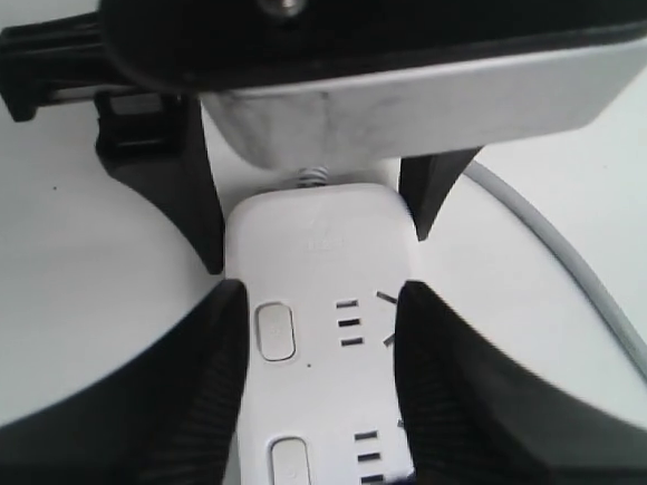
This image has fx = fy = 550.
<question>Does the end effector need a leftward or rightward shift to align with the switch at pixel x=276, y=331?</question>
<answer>left</answer>
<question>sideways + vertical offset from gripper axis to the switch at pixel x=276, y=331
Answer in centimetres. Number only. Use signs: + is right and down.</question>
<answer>[-1.4, 3.5]</answer>
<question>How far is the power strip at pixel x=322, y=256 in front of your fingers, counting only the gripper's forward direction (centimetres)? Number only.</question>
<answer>7.4</answer>
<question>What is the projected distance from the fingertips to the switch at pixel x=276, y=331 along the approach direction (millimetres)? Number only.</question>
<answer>58</answer>
